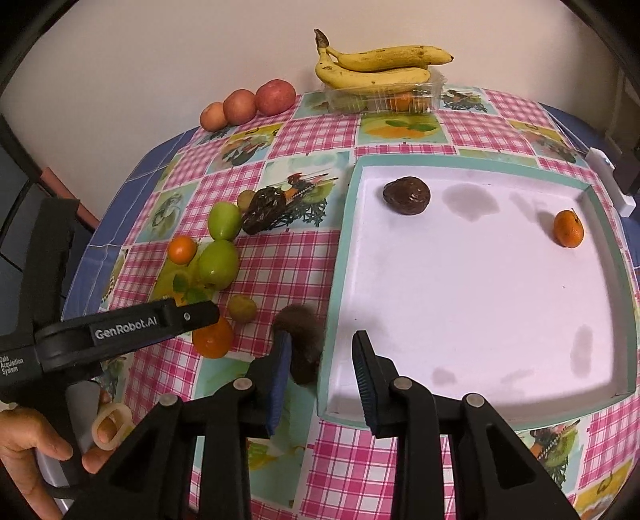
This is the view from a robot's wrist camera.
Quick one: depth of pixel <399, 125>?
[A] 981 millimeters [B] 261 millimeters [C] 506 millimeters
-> [B] 261 millimeters
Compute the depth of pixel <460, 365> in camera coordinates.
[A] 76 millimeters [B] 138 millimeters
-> [B] 138 millimeters
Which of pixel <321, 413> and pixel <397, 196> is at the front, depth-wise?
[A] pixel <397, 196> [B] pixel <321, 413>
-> [B] pixel <321, 413>
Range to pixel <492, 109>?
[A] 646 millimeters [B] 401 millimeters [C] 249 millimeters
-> [C] 249 millimeters
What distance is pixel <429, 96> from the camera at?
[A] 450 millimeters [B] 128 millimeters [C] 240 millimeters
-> [C] 240 millimeters
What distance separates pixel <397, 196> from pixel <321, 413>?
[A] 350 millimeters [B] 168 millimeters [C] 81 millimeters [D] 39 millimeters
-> [B] 168 millimeters
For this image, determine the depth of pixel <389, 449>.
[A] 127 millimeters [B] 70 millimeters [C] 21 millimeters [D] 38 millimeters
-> [A] 127 millimeters
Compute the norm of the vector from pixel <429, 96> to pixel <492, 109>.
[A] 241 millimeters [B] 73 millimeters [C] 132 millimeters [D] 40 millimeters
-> [C] 132 millimeters
